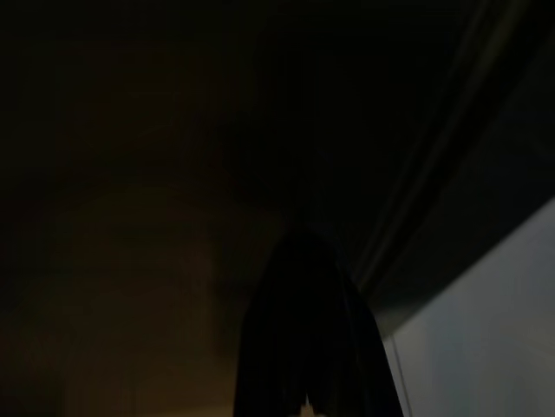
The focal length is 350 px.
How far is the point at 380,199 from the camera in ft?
0.269

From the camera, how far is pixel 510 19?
58 mm

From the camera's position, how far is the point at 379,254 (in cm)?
9.8

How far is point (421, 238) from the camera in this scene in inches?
3.66

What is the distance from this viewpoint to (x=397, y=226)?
0.293ft

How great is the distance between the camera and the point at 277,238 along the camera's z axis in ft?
0.293
